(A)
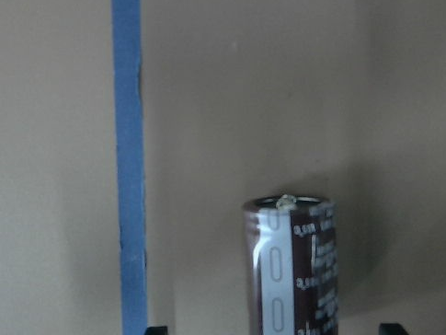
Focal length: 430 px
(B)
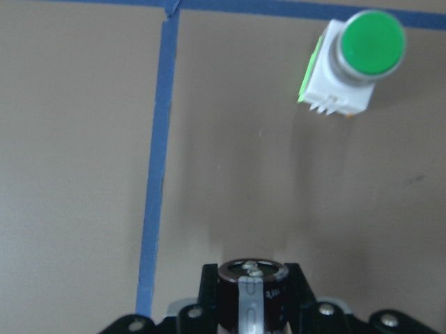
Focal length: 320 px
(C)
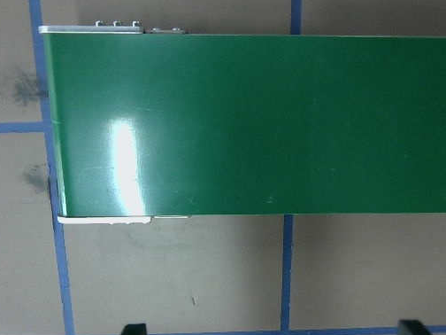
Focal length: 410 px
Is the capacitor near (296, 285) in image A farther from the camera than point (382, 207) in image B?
No.
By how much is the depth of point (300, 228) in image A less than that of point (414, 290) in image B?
2.5 inches.
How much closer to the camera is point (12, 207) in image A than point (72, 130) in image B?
1.3 inches.
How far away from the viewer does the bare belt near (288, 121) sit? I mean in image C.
13.5 inches.
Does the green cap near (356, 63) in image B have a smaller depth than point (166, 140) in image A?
Yes.
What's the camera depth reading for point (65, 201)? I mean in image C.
13.8 inches.
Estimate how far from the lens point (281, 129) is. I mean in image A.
6.0 inches.
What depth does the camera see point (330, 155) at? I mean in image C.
13.7 inches.
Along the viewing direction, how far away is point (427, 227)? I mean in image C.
17.2 inches.
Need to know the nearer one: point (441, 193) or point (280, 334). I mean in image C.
Point (441, 193).
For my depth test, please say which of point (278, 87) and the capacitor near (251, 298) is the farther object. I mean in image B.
Point (278, 87).
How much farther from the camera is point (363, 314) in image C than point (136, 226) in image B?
10.2 inches.
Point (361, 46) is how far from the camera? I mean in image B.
5.0 inches.
